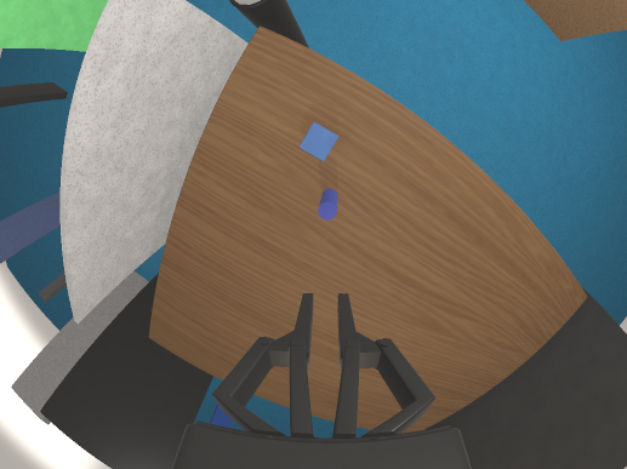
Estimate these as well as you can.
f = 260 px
In the gripper's frame of reference, is the cube at x=318, y=141 up or down from the jaws' axis, and how much (m)? Number only. Positive means down.
-0.067
Compared with the jaws, is the cube at x=318, y=141 on the left or the right?
left
Based on the hand-eye camera, up or down to aim at the spot at pixel x=256, y=149?
up
whats the distance to the spot at pixel x=227, y=241 from the gripper fingers
[m] Number only.
0.424
Does the end effector need a leftward or rightward shift to align with the spot at pixel x=256, y=149?
left
hand lined up w/ the cylinder at x=328, y=204 to within 0.01 m?
no
